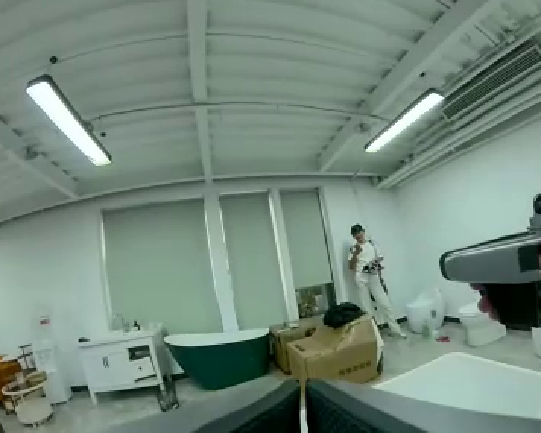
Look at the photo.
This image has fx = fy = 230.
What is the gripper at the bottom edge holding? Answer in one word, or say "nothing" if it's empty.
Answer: Nothing
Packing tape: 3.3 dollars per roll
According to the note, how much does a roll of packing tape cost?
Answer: A roll of packing tape costs 3.3 dollars.
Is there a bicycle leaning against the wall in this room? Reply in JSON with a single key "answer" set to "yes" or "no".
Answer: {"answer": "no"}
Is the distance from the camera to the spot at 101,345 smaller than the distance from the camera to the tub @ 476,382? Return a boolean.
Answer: False
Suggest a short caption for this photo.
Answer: White showroom with bathroom fixtures
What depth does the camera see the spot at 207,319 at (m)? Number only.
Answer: 2.96
